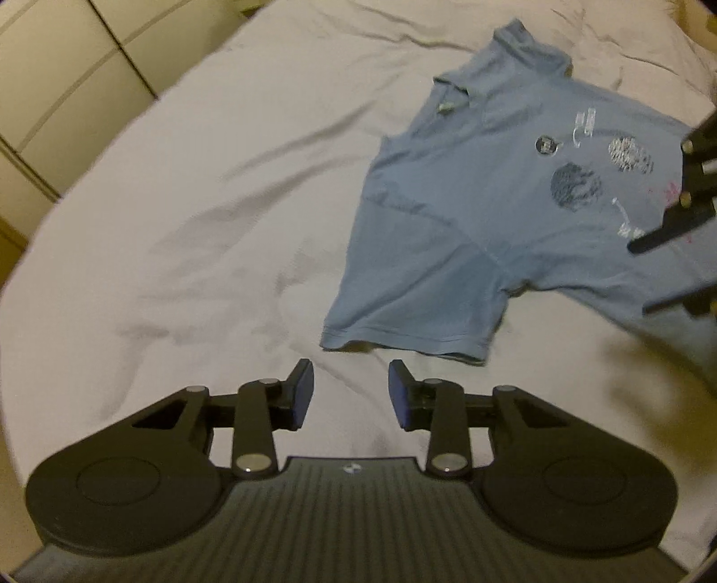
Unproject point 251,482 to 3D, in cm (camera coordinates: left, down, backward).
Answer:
(2.1, 3.8, -5.5)

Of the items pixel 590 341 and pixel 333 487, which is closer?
pixel 333 487

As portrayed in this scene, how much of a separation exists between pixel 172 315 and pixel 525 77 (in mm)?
634

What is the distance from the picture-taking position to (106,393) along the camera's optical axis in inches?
12.15

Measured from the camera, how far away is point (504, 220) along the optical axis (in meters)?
0.320

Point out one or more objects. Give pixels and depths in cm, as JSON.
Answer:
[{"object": "white bedspread", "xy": [188, 215], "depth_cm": 40.9}, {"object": "collar", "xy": [453, 97], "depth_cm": 42.0}, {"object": "blue T-shirt", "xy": [516, 211], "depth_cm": 32.3}]

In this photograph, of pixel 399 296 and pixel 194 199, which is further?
pixel 194 199

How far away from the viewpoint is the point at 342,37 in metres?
0.595

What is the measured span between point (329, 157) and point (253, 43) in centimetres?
65.5

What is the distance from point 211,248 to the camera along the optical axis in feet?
1.242

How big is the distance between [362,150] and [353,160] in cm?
2.3

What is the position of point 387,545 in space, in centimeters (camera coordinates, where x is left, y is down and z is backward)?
(-0.5, 4.0, -4.1)

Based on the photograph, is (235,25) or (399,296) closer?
(399,296)

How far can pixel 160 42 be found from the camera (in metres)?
1.177

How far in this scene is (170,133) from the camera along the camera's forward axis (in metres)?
0.578

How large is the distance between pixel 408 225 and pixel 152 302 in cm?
31.4

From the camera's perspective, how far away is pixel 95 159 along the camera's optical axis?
1.214 meters

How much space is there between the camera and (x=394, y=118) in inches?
17.05
